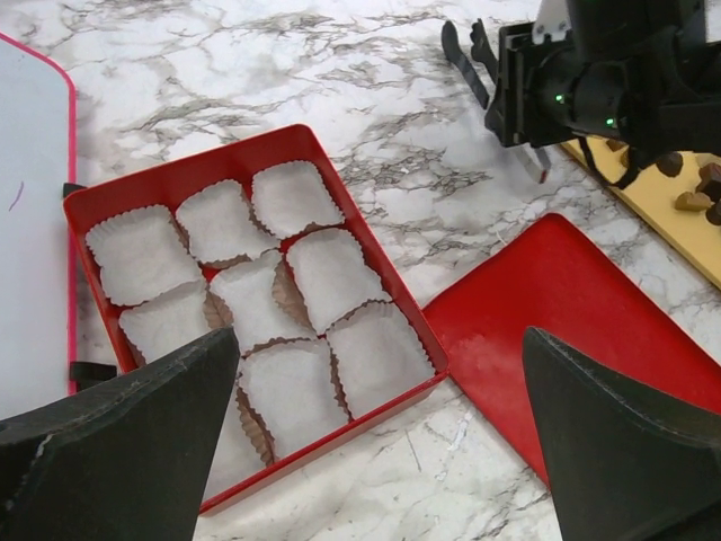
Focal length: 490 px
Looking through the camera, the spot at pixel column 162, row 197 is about 424 millimetres away.
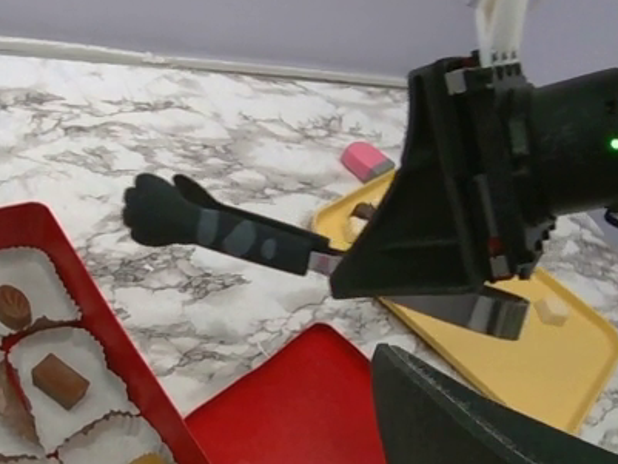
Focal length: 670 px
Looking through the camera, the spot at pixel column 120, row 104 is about 700 millimetres away.
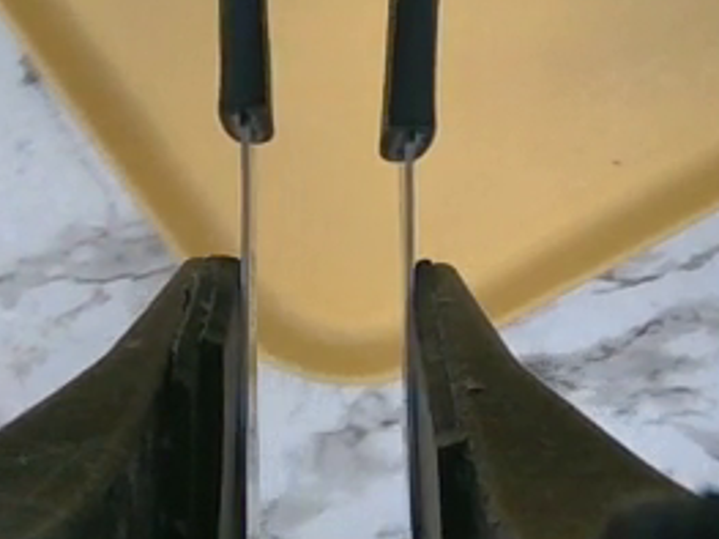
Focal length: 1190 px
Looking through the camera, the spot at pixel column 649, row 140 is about 267 millimetres away.
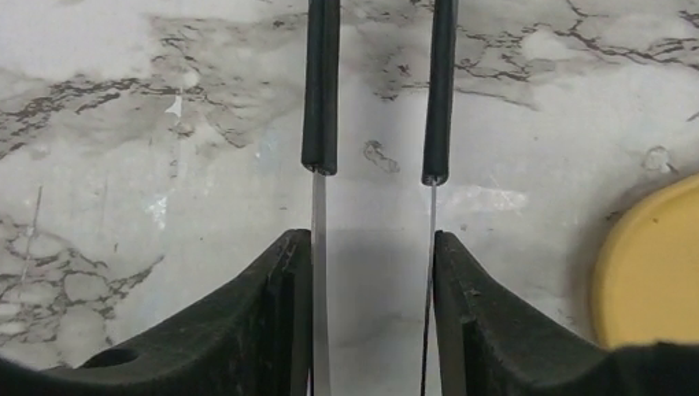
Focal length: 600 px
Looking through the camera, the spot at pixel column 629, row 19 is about 177 millimetres away.
